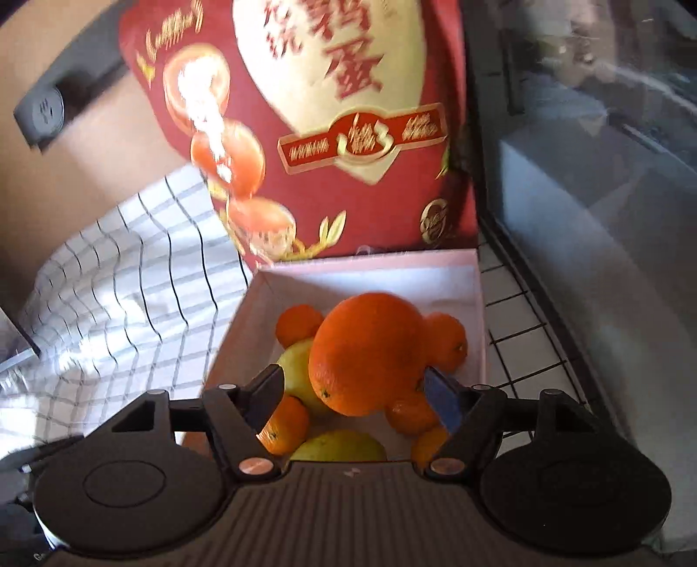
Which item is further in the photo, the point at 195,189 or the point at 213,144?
the point at 195,189

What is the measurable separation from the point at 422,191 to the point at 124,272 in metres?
0.387

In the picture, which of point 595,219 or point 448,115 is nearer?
point 595,219

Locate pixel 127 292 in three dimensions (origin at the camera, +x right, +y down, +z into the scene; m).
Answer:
(-0.295, -0.001, 0.358)

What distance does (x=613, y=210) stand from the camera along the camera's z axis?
0.136 metres

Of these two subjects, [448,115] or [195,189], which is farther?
[195,189]

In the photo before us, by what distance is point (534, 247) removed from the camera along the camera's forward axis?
22.8cm

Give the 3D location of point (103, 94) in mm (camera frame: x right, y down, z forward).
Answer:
(-279, -224, 234)

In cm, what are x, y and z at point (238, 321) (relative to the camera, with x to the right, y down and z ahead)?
(-9.5, 2.4, 26.4)

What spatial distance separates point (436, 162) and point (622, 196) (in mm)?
131

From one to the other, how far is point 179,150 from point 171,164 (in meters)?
0.089

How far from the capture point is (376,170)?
21.9 centimetres

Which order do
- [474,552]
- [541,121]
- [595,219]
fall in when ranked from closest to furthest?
[474,552]
[595,219]
[541,121]

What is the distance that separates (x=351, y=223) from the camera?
0.254 metres

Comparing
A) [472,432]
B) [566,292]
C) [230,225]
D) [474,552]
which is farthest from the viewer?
[230,225]

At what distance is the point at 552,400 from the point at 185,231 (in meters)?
0.420

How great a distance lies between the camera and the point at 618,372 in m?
0.138

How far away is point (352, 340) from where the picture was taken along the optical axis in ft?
0.560

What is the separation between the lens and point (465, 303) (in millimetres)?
271

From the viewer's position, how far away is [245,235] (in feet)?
0.994

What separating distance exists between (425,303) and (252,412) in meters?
0.209

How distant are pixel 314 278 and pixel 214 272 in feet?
0.523

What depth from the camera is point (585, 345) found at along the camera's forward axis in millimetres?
175
